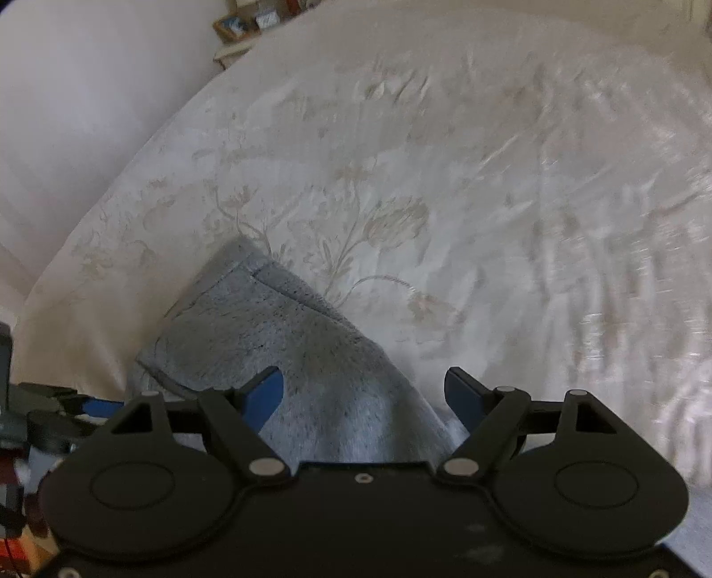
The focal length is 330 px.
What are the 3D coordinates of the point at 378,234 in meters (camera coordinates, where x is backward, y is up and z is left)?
(-0.239, 0.045, -0.009)

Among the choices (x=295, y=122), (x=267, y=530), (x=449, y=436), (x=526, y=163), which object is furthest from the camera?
(x=295, y=122)

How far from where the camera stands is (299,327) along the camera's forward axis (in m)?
0.20

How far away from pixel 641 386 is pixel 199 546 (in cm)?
21.5

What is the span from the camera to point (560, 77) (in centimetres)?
30.7

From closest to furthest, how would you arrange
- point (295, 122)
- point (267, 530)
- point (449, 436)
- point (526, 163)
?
point (267, 530)
point (449, 436)
point (526, 163)
point (295, 122)

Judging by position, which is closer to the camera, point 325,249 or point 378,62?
point 325,249

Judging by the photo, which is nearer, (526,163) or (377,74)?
(526,163)

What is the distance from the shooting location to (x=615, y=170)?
0.21 meters

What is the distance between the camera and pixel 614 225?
0.628 feet

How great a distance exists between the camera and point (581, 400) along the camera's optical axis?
77 millimetres

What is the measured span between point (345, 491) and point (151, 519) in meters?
0.04

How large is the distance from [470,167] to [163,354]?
0.937ft

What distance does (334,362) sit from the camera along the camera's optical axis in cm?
19.0

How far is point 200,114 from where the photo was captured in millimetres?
521

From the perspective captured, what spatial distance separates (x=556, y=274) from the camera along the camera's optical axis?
0.19 m

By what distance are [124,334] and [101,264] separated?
164 mm

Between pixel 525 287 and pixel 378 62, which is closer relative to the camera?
pixel 525 287

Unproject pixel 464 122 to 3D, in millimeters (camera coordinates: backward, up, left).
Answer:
(-288, 174, -99)

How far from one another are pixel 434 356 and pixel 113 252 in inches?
16.48

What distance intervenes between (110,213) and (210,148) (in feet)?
0.67

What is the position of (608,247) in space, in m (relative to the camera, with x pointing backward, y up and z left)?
(-0.185, 0.034, -0.171)

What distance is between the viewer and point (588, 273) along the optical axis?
0.18 meters
